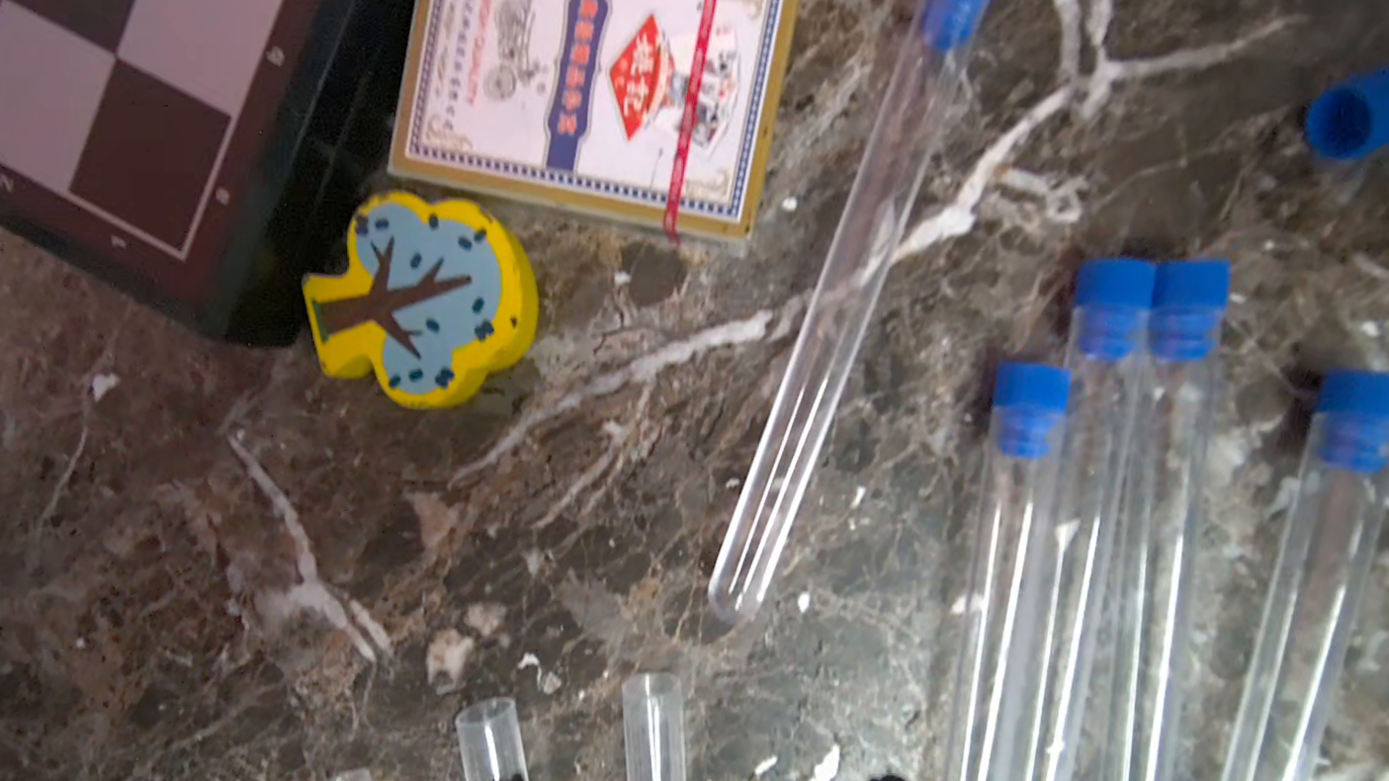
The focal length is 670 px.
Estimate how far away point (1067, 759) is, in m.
0.167
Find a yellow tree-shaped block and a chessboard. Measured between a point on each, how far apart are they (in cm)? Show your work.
Yellow tree-shaped block: pixel (421, 303), depth ≈ 16.3 cm
Chessboard: pixel (10, 42), depth ≈ 15.6 cm
Difference in the image plane ≈ 11.0 cm
Depth difference = 16.3 - 15.6 = 0.7 cm
Distance = √(difference in the image plane² + depth difference²) = √(11.0² + 0.7²) = 11.0 cm
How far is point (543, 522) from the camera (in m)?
0.178
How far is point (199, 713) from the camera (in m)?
0.190
